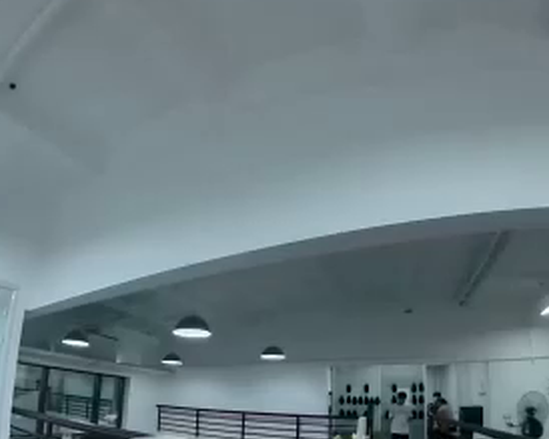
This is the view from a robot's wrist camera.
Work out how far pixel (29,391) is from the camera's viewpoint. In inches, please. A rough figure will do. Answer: 155 inches
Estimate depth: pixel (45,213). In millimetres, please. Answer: 3145 millimetres
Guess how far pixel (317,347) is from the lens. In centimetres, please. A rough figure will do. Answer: 592 centimetres
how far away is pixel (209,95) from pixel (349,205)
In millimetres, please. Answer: 1698 millimetres
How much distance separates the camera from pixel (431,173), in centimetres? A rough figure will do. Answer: 170 centimetres
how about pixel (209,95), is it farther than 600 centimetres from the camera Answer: No
